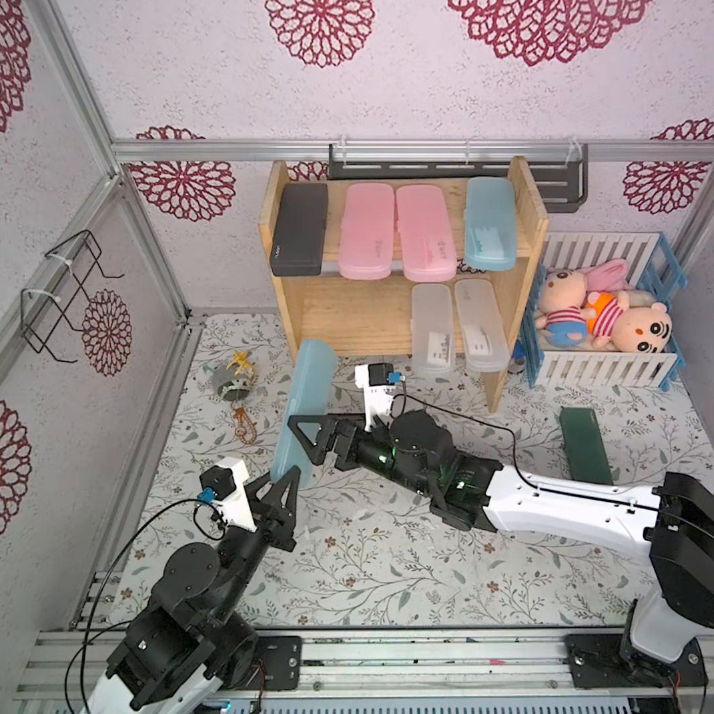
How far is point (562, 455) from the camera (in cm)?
98.7
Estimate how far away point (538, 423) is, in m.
1.04
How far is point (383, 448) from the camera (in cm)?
64.1
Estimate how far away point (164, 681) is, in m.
0.53
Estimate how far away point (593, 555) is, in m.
0.86
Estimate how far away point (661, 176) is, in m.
1.03
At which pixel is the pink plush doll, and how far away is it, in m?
(566, 294), 1.064 m
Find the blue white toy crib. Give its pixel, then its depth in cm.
(652, 266), 116.6 cm
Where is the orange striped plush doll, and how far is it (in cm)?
(630, 320), 102.7 cm
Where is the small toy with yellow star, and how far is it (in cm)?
(236, 382), 102.7 cm
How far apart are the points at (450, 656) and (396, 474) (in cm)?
35.8
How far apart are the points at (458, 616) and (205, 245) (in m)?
0.92
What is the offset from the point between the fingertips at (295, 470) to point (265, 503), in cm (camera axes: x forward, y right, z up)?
-7.0, -2.5, -2.6
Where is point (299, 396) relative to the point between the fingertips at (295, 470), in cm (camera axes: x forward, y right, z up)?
-0.3, 0.6, 10.5
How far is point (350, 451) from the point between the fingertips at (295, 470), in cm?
10.9
